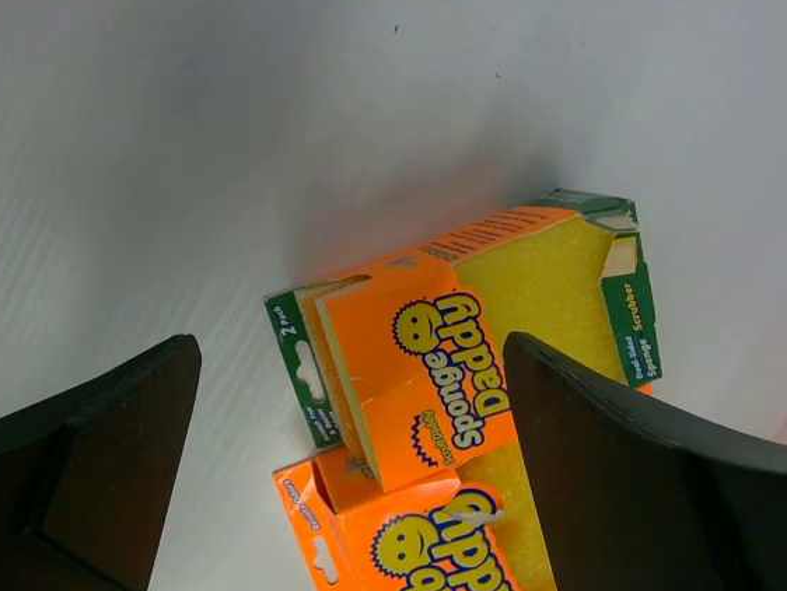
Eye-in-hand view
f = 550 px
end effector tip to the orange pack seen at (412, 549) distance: 9.9 centimeters
